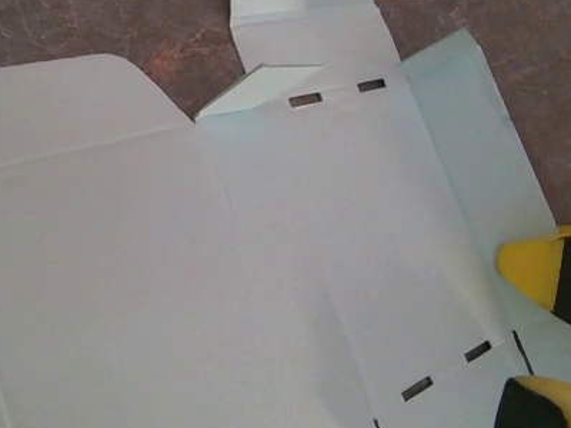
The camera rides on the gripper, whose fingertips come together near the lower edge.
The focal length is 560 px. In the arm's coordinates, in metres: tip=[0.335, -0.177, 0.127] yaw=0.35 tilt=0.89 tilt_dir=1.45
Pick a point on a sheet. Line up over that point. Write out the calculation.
Sheet: pixel (133, 284)
Spot straight below the gripper: (60, 395)
Offset right in the picture ≈ 0.025 m
Offset up in the picture ≈ 0.040 m
Picture right, in the arm's axes = (cos(yaw), sin(yaw)) = (cos(0.35), sin(0.35)) = (0.939, 0.343)
Picture up, in the arm's axes = (-sin(yaw), cos(yaw)) = (-0.343, 0.939)
Move = offset right · picture right + offset up · picture up = 0.025 · (0.939, 0.343) + 0.040 · (-0.343, 0.939) = (0.010, 0.046) m
New position = tip + move = (0.335, -0.177) + (0.010, 0.046) = (0.345, -0.131) m
Distance to move = √(0.010² + 0.046²) = 0.047 m
Already lined up (within 0.02 m)? 0.047 ≥ 0.02, so no
